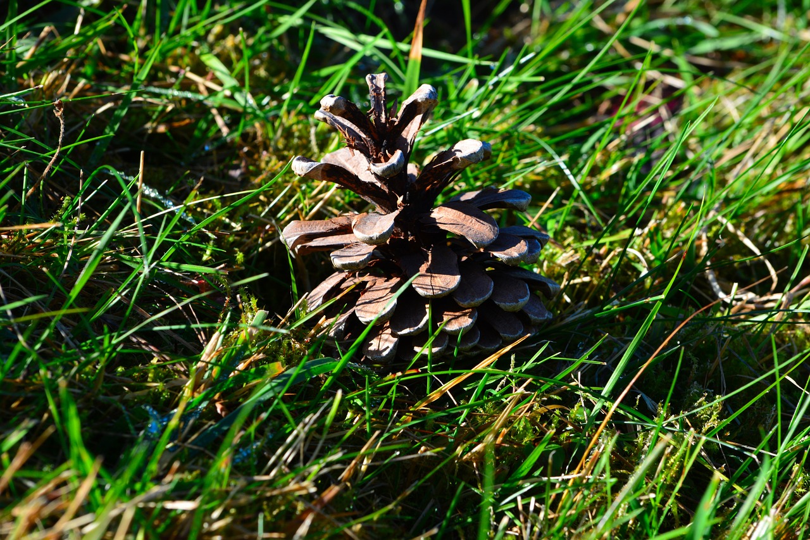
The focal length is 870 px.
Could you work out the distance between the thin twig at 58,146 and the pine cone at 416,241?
Around 91 mm, point to point.
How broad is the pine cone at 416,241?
I'd say 58 mm.
